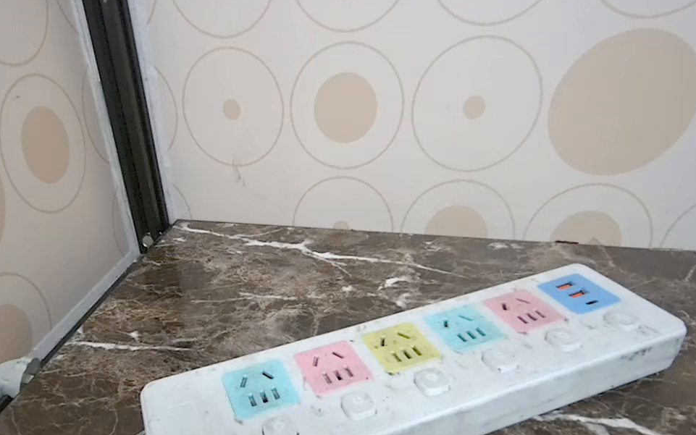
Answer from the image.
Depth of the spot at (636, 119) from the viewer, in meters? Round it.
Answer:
0.46 meters
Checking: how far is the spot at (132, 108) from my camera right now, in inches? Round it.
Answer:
18 inches
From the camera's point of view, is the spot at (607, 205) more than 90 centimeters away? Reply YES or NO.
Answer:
NO
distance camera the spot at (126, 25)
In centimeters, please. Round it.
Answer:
45 centimeters
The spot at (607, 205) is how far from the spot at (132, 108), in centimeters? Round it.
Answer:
45 centimeters
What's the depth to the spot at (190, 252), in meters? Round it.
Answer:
0.43 meters
